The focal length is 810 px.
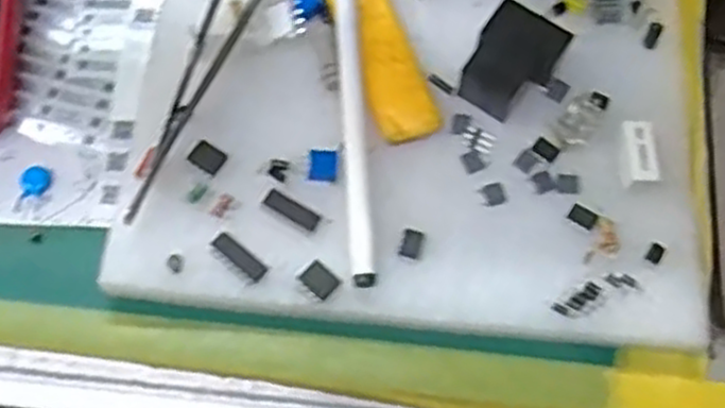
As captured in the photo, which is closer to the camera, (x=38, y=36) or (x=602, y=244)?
(x=602, y=244)

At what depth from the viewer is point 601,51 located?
0.944 feet

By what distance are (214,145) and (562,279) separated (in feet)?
0.392

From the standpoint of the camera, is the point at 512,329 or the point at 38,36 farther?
the point at 38,36

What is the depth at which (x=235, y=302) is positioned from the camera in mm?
249

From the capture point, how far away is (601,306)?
0.253 meters

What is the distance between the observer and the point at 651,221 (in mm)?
263

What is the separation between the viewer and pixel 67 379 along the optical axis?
0.255 m

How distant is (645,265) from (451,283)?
62 millimetres

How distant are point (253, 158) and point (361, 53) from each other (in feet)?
0.170

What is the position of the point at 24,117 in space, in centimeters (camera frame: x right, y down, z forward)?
(-11.7, -3.0, 28.0)

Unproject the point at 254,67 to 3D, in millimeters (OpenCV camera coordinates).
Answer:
(-37, -47, 277)

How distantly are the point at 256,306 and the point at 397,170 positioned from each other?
6.4cm

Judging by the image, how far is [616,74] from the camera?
0.285 metres

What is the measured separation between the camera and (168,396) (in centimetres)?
25.5

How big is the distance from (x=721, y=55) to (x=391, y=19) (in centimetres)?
22.5

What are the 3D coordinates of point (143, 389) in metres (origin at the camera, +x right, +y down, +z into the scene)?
(-0.068, 0.058, 0.254)

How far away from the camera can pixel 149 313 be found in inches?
10.16

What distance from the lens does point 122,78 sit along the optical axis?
0.285m

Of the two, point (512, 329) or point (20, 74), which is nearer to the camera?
point (512, 329)

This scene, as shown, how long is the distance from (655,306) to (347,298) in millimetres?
96
